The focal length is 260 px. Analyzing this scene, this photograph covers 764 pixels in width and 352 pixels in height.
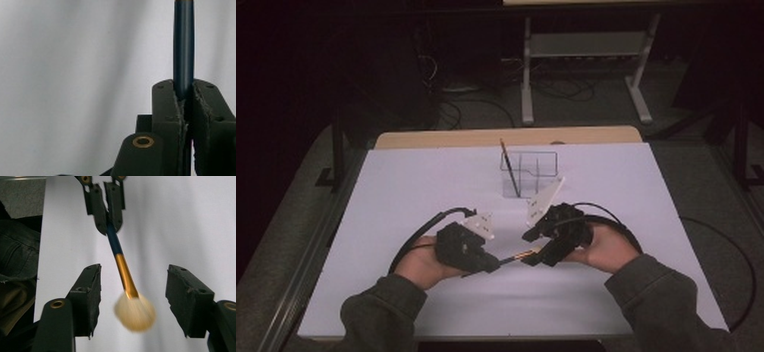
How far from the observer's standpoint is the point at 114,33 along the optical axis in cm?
19.3

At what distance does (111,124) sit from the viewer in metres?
0.175

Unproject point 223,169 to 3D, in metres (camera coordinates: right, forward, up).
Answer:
(0.032, 0.073, -0.025)

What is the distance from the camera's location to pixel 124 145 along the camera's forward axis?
0.233 feet

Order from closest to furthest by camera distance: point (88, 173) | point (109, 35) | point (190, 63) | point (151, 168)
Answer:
point (151, 168), point (190, 63), point (88, 173), point (109, 35)

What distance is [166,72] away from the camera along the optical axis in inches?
7.20

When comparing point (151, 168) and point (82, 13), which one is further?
point (82, 13)

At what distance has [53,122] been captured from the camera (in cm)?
17.8

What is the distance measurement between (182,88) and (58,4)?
0.141 meters

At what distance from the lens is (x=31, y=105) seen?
0.182m

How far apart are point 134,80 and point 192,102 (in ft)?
0.300

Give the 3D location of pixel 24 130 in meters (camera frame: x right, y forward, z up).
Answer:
(-0.059, 0.177, -0.028)

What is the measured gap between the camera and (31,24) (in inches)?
7.79

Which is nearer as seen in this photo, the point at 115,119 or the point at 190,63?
the point at 190,63

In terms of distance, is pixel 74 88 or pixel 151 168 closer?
pixel 151 168

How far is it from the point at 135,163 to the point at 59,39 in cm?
14.8

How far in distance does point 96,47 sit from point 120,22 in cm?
2.7

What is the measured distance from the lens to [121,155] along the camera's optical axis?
0.067 m

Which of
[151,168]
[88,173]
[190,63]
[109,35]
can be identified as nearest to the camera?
[151,168]

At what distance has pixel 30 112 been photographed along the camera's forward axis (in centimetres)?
18.0

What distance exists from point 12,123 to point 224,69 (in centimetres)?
15.1

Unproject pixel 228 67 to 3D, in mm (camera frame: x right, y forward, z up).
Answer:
(82, 181, 15)
